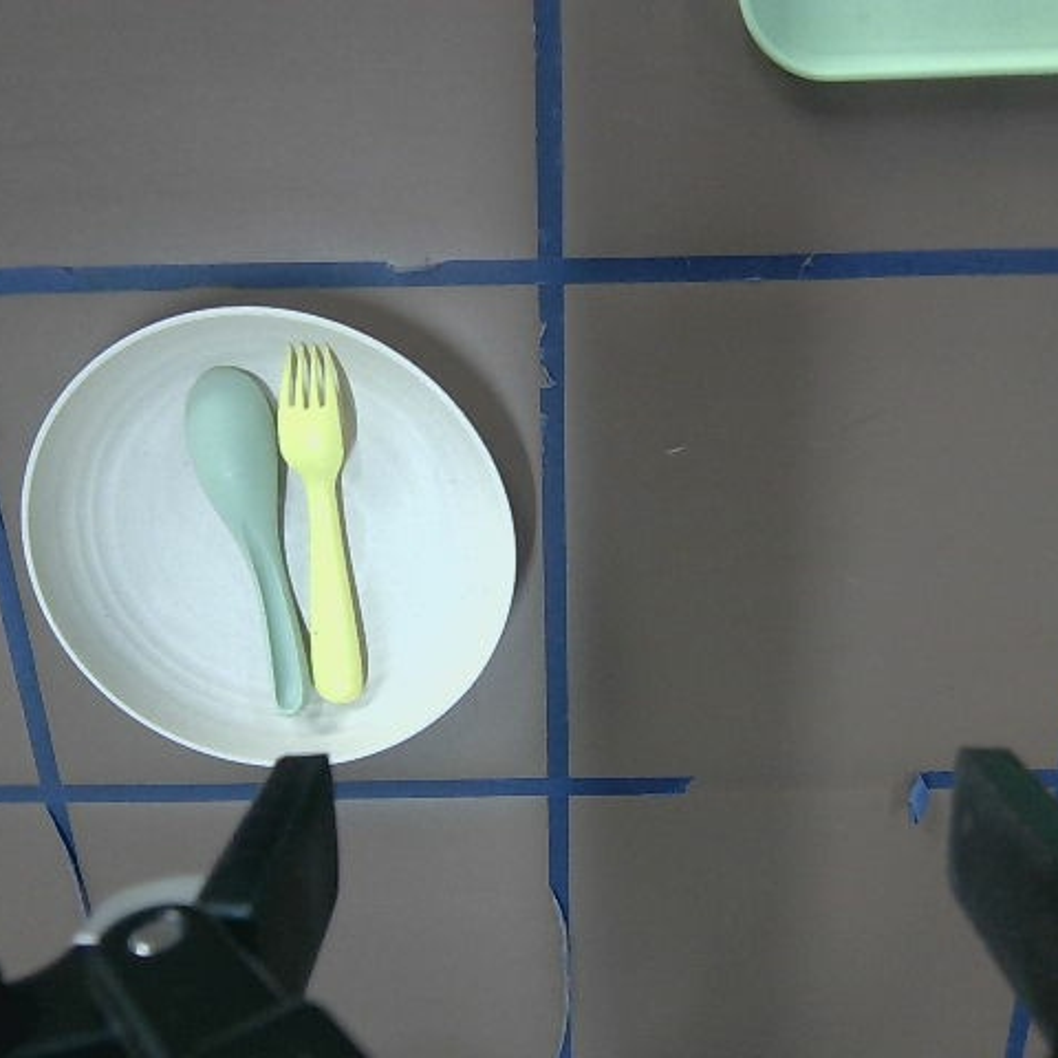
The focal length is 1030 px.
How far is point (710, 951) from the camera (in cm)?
51.5
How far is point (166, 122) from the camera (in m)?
0.381
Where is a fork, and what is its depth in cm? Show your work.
Pixel: (325, 549)
Edges: (310, 343), (330, 702)
Span in the image = √((330 − 310)² + (702 − 343)²) = 360 px
Real span ≈ 15.3 cm
Distance from the camera = focal length × real span ÷ span in the image = 1030 × 15.3 ÷ 360 = 43.8 cm
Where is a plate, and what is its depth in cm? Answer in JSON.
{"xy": [133, 549], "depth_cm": 43.3}
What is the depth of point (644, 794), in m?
0.483
